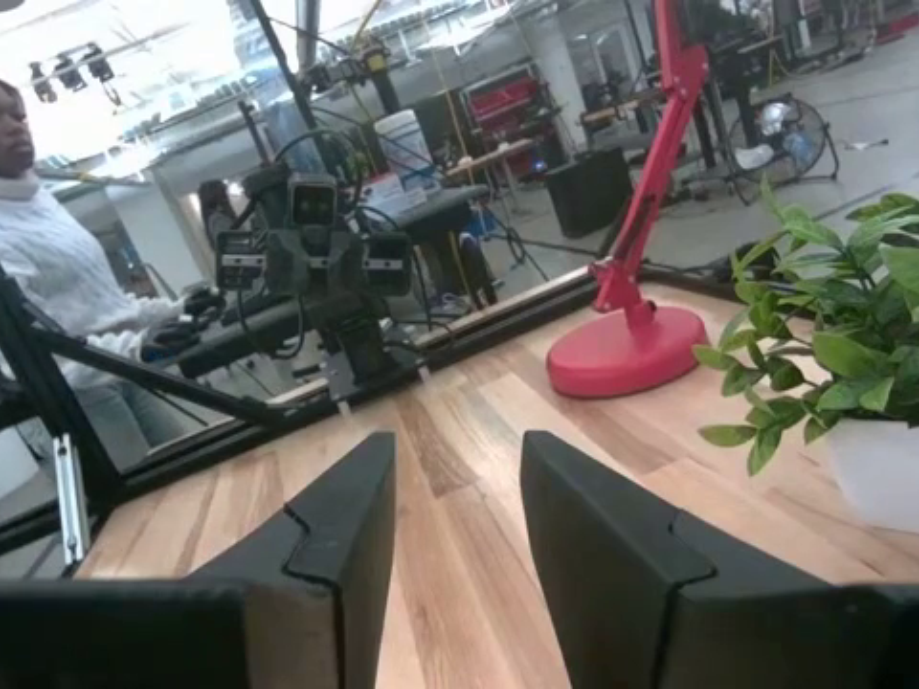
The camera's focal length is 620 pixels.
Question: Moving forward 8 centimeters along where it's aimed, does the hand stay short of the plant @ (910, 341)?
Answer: Yes.

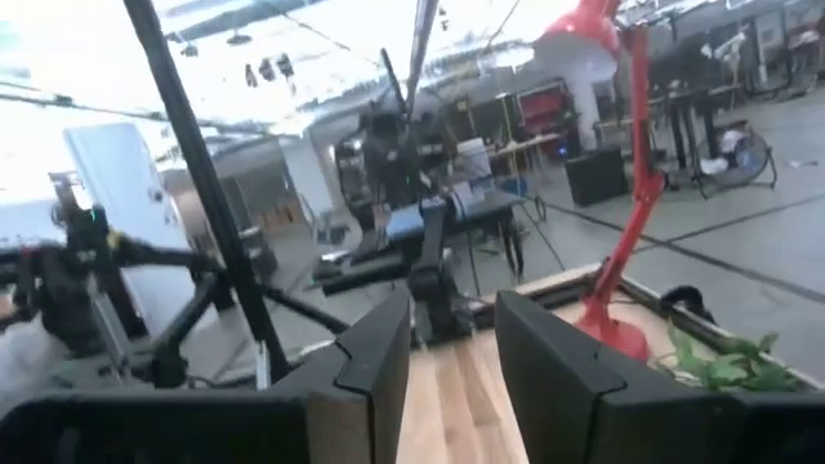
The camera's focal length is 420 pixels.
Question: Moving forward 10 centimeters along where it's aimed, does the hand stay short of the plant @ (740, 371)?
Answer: Yes.

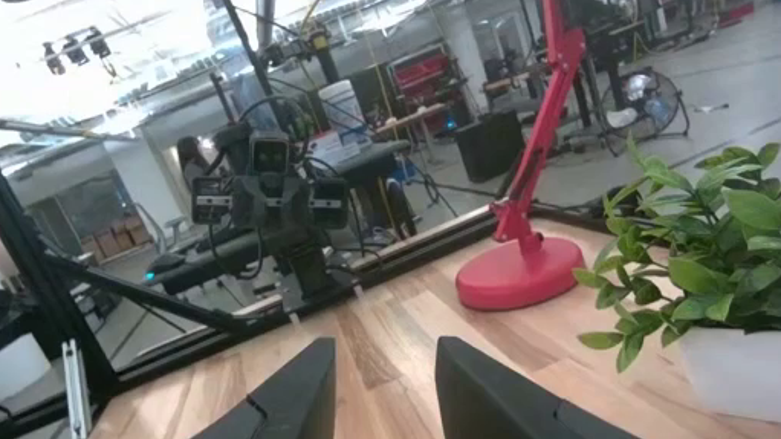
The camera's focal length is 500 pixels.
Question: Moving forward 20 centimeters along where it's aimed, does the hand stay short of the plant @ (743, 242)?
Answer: No.

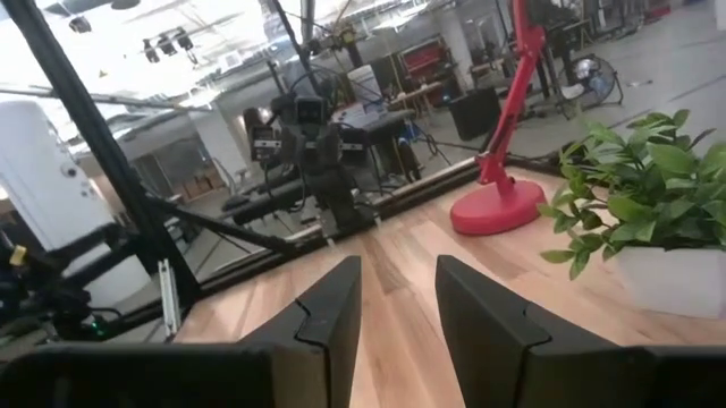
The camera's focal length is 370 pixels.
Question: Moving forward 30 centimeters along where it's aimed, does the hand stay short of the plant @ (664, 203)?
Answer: No.

